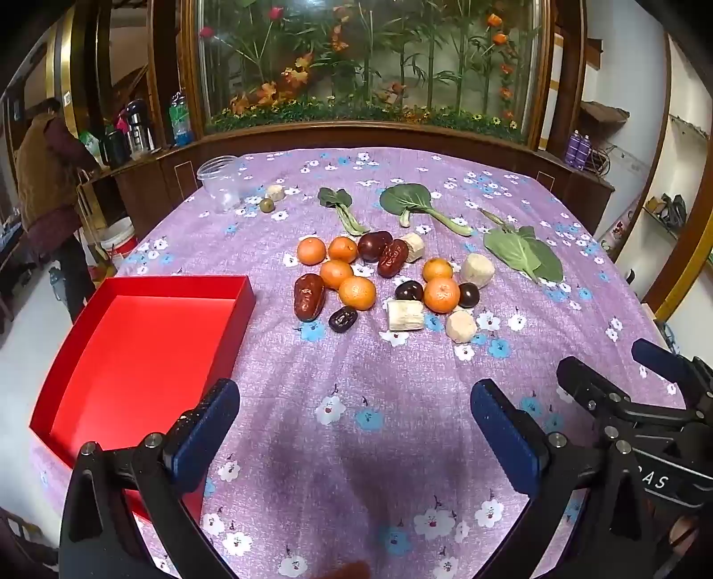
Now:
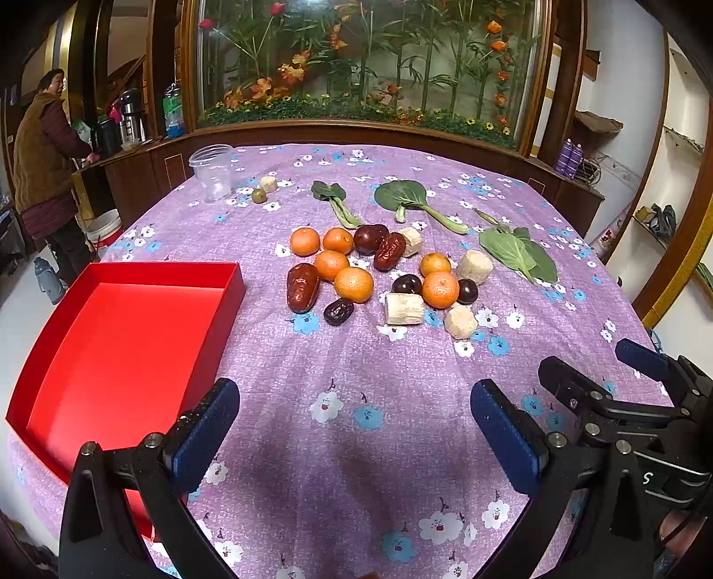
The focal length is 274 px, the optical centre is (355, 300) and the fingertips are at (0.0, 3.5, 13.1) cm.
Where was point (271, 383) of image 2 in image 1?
[279, 388]
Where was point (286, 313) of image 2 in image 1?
[293, 322]
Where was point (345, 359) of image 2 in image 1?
[347, 365]
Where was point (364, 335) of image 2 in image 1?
[366, 341]
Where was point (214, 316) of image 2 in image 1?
[225, 326]
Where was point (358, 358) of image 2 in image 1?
[360, 364]
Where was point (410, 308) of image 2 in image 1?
[410, 315]
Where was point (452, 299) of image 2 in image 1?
[453, 304]
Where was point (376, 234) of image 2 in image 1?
[379, 241]
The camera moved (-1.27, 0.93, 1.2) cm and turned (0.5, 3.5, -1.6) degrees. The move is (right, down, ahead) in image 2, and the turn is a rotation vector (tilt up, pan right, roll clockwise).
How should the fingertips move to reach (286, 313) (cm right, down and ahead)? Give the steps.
In image 1: (293, 322)
Lens distortion: too large to triangulate
Estimated depth ≈ 24.1 cm
Right of the camera ≈ -6.3 cm
Down from the camera ≈ 1.2 cm
From the fingertips = (right, down, depth) − fingertips = (-6.3, 1.2, 24.1) − (0.0, 3.5, 13.1) = (-6.3, -2.3, 11.0) cm
Would the fingertips close on that exact spot? no
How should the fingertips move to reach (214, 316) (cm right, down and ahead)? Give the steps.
In image 1: (225, 326)
Lens distortion: too large to triangulate
Estimated depth ≈ 18.9 cm
Right of the camera ≈ -10.8 cm
Down from the camera ≈ 1.2 cm
From the fingertips = (right, down, depth) − fingertips = (-10.8, 1.2, 18.9) − (0.0, 3.5, 13.1) = (-10.8, -2.3, 5.8) cm
Would the fingertips close on that exact spot? no
